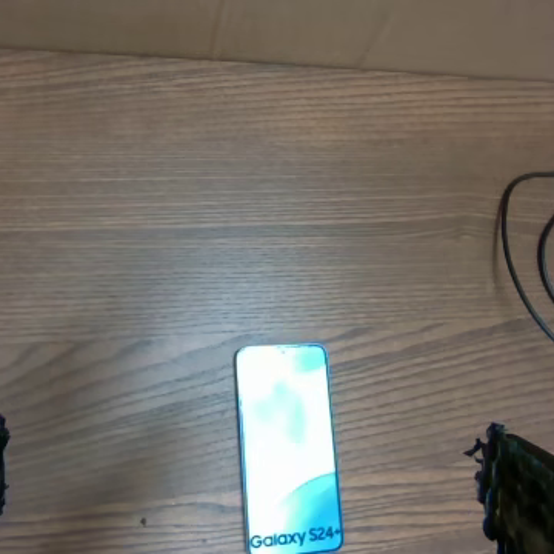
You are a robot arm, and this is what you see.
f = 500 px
How much lateral travel brings the tool tip in line with the phone at (293, 502)? Reply in plain English.
To line the gripper up with the phone at (293, 502), it needs to move 3 cm right.

how far forward along the gripper's axis is the phone at (293, 502) relative to the finger tips
Reply in plain English.
For the fingertips to be even with the phone at (293, 502), the arm must advance 19 cm.

Check the wrist cam and decide if the hand goes up or down to aim at the phone at (293, 502). Reply in plain English.
In the wrist camera frame, the gripper points at the phone at (293, 502) by going down.

